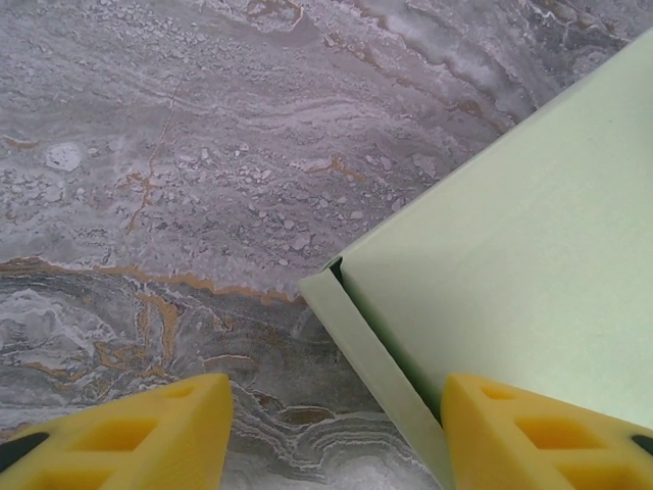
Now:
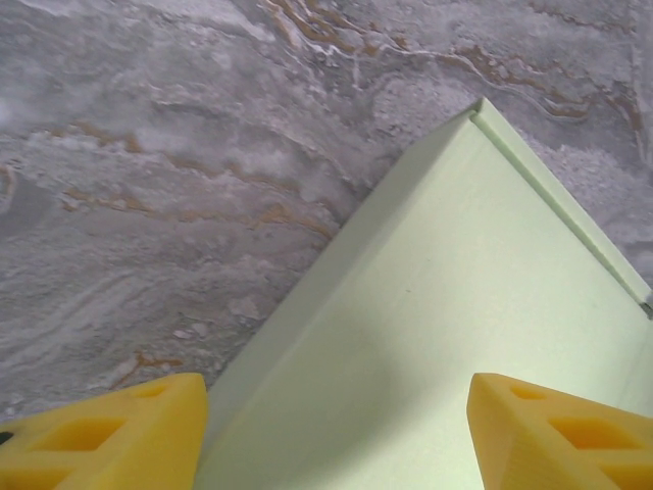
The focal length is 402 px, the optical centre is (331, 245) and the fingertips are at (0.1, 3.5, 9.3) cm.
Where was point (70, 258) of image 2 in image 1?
[315, 75]
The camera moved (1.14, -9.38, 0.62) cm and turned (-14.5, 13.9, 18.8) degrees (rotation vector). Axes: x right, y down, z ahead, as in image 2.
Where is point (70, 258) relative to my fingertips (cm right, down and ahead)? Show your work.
In image 1: (315, 75)
Lens distortion: small
With the camera's turn undone = (315, 75) rotated by (14.5, -13.9, -18.8) degrees = (118, -41)
Disparity in y = -41 - 258 = -299 px
Pixels from centre = -41 - 245 = -286 px
Depth = (focal length * move down - pixels from centre * move ahead) / disparity = (402 * (-9.38) - (-286) * 0.62) / (-299) = (-3770.76 - (-177.32)) / (-299) = -3593.44 / (-299) = 12.0 cm
Right of the camera = (x - centre x) * depth / focal length = (70 - 331) * 12.0 / 402 = -7.8 cm
Down from the camera = (y - centre y) * depth / focal length = (258 - 245) * 12.0 / 402 = 0.4 cm
Offset = (right, down, depth) - fingertips = (-7.8, 0.4, 12.0) - (0.1, 3.5, 9.3) = (-7.9, -3.1, 2.7) cm
Between the fingers? no
